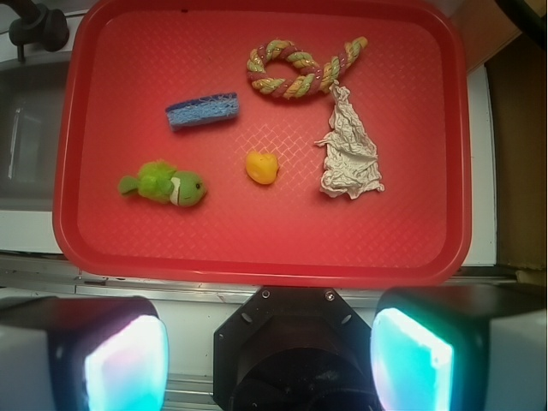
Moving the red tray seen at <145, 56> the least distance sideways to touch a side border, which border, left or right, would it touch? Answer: left
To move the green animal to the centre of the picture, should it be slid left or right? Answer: right
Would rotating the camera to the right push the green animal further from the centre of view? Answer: yes
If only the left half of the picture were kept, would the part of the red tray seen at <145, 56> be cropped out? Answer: no
